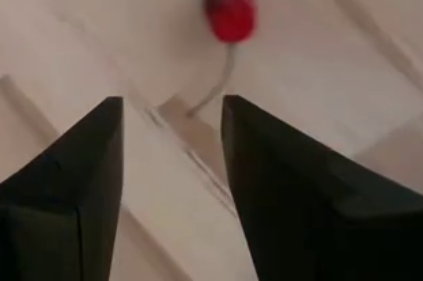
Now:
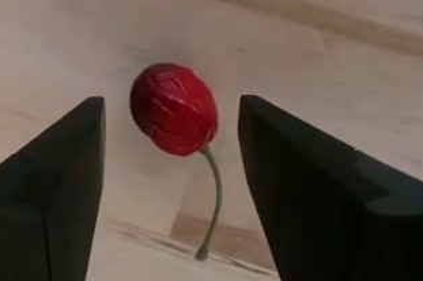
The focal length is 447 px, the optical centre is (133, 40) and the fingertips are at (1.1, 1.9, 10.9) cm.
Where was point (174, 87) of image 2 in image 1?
out of view
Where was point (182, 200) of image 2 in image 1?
[184, 87]
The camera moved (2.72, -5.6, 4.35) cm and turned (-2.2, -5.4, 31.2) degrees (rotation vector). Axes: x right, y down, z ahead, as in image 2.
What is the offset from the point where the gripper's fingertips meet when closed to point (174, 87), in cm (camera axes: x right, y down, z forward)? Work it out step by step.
Match in image 1: out of view, so can't triangulate
Estimated depth ≈ 11.0 cm
Right of the camera = (x - centre x) * depth / focal length = (174 - 133) * 11.0 / 447 = 1.0 cm
Down from the camera = (y - centre y) * depth / focal length = (87 - 40) * 11.0 / 447 = 1.2 cm
From the fingertips = (right, down, depth) - fingertips = (1.0, 1.2, 11.0) - (1.1, 1.9, 10.9) = (-0.1, -0.7, 0.1) cm
Would the fingertips close on that exact spot? yes
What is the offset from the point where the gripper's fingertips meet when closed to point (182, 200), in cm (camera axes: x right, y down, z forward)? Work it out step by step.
Match in image 1: (184, 87)
Lens distortion: small
Corrected for the turn = (184, 87) rotated by (2.2, 5.4, -31.2) degrees = (238, 26)
Shift in y = 26 - 200 = -174 px
Pixels from centre = 26 - 40 = -14 px
Depth = (focal length * move down - pixels from centre * move ahead) / shift = (447 * (-5.6) - (-14) * 4.35) / (-174) = (-2503.2 - (-60.9)) / (-174) = -2442.3 / (-174) = 14.0 cm
Right of the camera = (x - centre x) * depth / focal length = (182 - 133) * 14.0 / 447 = 1.5 cm
Down from the camera = (y - centre y) * depth / focal length = (200 - 40) * 14.0 / 447 = 5.0 cm
From the fingertips = (right, down, depth) - fingertips = (1.5, 5.0, 14.0) - (1.1, 1.9, 10.9) = (0.4, 3.1, 3.1) cm
Would the fingertips close on that exact spot? no
